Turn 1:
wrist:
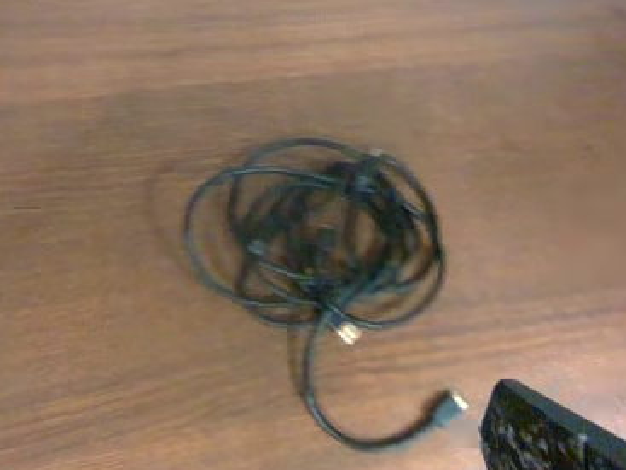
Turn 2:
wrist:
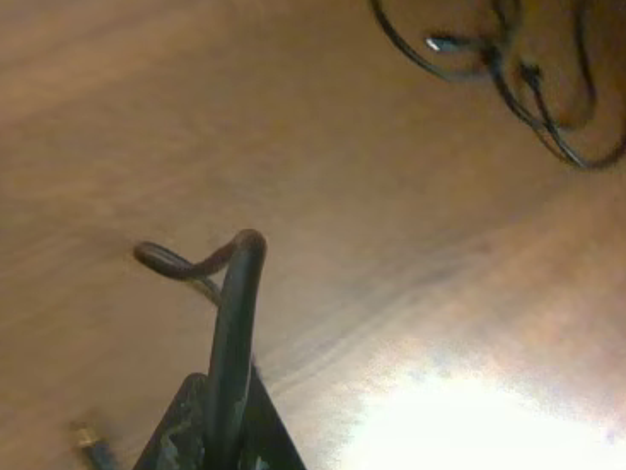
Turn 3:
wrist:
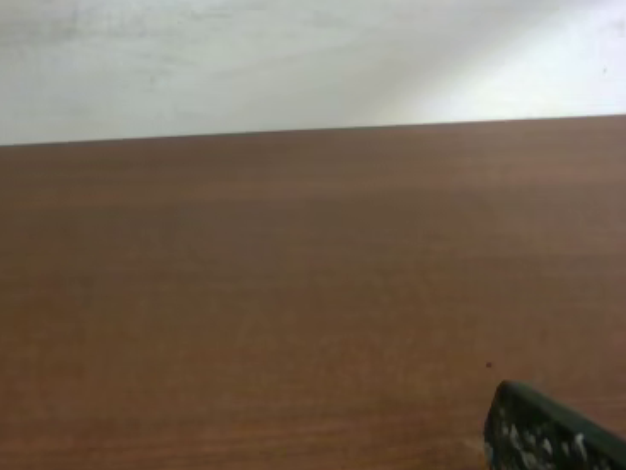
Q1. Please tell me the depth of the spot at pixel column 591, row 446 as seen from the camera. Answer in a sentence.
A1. Relative to the camera, the spot at pixel column 591, row 446 sits at a depth of 0.079 meters.

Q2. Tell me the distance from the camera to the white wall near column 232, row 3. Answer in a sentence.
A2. By my estimate, the white wall near column 232, row 3 is 0.545 meters from the camera.

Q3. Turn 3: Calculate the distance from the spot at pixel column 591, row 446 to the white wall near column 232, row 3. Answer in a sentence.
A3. The straight-line distance between the spot at pixel column 591, row 446 and the white wall near column 232, row 3 is 0.547 meters.

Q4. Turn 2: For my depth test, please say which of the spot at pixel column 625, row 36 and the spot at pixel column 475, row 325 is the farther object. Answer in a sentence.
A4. Ranking the spot at pixel column 625, row 36 and the spot at pixel column 475, row 325 by depth, the farther comes out as the spot at pixel column 625, row 36.

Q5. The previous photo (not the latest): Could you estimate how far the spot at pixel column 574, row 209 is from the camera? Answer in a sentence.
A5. The spot at pixel column 574, row 209 appears at a camera distance of 0.580 meters.

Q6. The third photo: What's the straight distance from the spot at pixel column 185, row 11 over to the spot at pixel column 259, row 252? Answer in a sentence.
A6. Measured in 3D, the distance from the spot at pixel column 185, row 11 to the spot at pixel column 259, row 252 is 0.279 meters.

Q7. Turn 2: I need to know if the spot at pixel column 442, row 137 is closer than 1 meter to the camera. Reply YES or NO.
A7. YES

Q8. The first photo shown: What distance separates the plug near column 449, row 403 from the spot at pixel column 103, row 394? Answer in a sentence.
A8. The vector from the plug near column 449, row 403 to the spot at pixel column 103, row 394 has a length of 0.248 meters.

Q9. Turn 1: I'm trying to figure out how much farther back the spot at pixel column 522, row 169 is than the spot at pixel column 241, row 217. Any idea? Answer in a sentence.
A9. The spot at pixel column 522, row 169 sits deeper in the scene than the spot at pixel column 241, row 217, by 0.091 meters.

